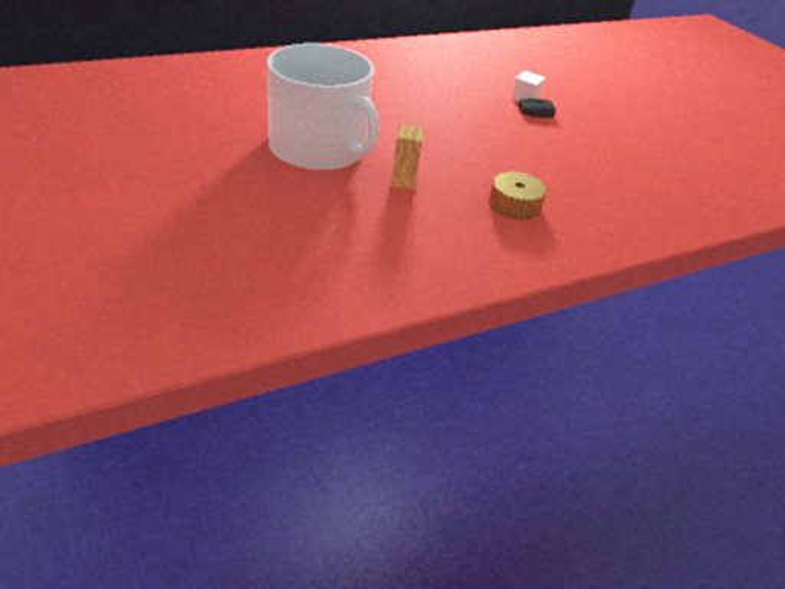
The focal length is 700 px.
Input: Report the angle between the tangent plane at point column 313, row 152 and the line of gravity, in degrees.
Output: 1
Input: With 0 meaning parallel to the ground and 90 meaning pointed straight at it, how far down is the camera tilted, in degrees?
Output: 40
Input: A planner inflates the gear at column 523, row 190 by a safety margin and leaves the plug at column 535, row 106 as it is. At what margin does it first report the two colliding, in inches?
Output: 6.5
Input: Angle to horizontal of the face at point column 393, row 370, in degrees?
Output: 0
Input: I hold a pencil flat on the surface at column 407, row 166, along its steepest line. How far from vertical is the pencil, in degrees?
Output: 0
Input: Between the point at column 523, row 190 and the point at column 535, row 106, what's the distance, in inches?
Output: 8.0
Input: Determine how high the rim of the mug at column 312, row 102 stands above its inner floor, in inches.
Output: 3.0
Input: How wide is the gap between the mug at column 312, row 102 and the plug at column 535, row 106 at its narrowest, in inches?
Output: 7.8
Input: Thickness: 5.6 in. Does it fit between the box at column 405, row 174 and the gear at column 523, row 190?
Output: no
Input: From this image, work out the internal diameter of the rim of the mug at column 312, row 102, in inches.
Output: 3.6
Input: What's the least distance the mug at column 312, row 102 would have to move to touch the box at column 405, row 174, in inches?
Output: 0.7
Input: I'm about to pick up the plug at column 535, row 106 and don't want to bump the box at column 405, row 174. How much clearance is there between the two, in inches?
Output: 7.6
